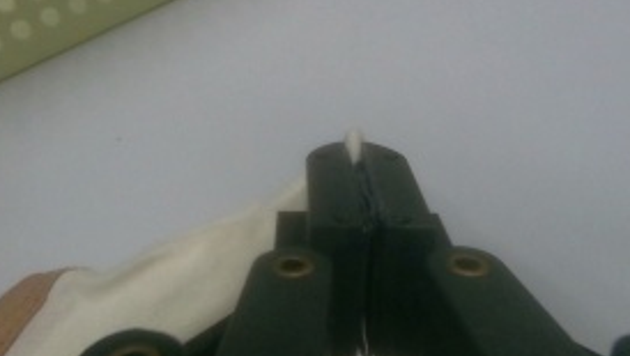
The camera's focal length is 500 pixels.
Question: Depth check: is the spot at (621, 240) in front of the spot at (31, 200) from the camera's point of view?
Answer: yes

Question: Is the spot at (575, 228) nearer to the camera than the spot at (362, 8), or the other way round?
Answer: the spot at (575, 228)

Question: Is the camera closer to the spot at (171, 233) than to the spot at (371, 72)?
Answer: yes

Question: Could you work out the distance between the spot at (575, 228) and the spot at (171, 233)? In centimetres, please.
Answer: 14.6cm

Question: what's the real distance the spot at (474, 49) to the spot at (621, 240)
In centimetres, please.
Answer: 11.1cm

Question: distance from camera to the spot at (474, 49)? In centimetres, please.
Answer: 24.2cm

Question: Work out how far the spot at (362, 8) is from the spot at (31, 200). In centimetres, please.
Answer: 18.7cm

